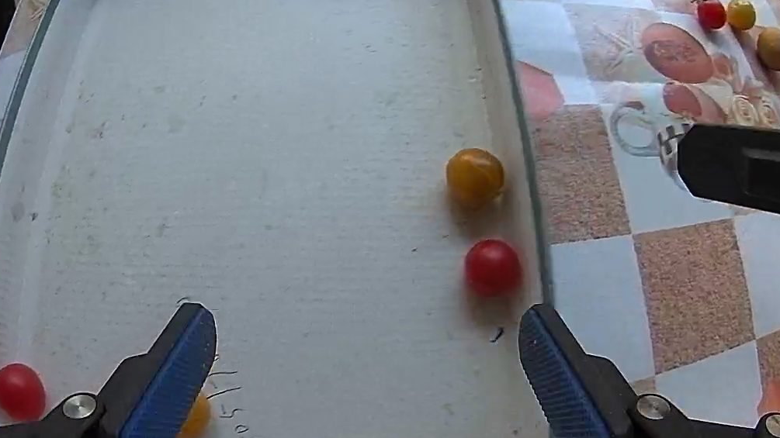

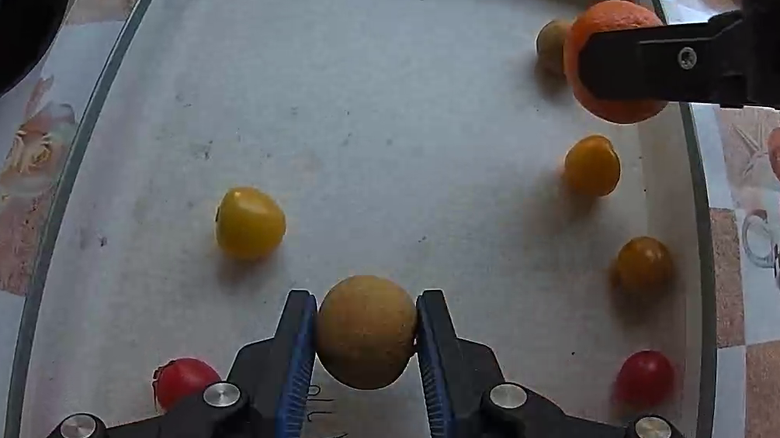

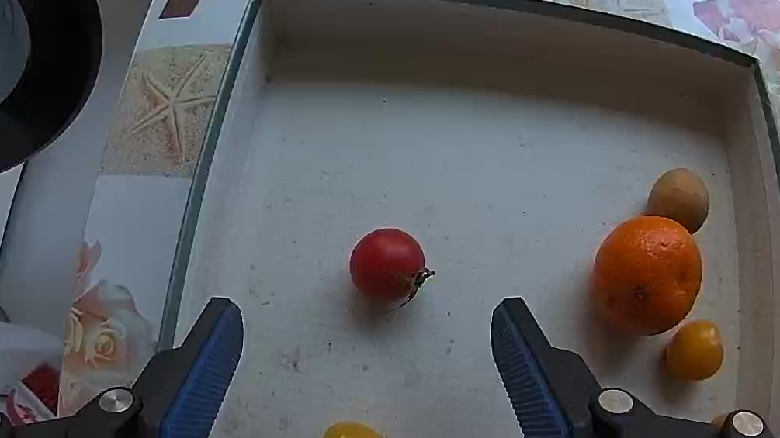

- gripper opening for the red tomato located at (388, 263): 2.3 cm
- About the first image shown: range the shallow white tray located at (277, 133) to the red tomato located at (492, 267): 10.0 cm
